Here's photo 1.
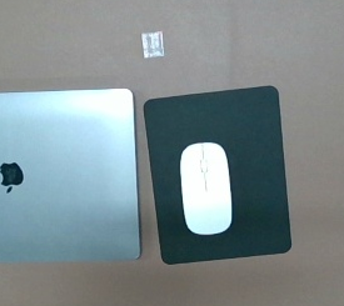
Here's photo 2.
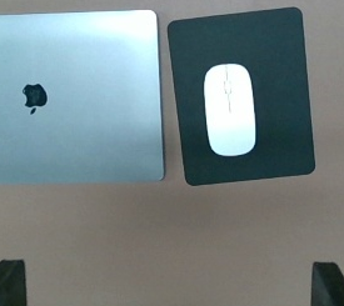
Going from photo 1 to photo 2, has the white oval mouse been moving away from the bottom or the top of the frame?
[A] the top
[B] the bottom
B

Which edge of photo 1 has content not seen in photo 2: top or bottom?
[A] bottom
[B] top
B

